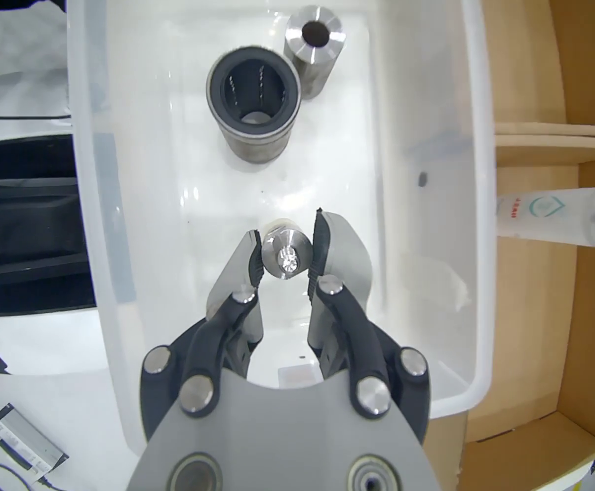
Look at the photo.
<question>How much farther away does the spot at pixel [64, 368] sit than the spot at pixel [293, 287]?
Options: 21.1 centimeters | 39.8 centimeters</question>
<answer>21.1 centimeters</answer>
<question>Let me know whether the spot at pixel [419, 180] is farther from the camera than 30 centimeters.
Options: Yes | No</question>
<answer>No</answer>
<question>distance from the spot at pixel [529, 98] to the spot at pixel [60, 76]?
Options: 19.2 centimeters | 35.8 centimeters | 10.3 centimeters | 66.8 centimeters</question>
<answer>66.8 centimeters</answer>
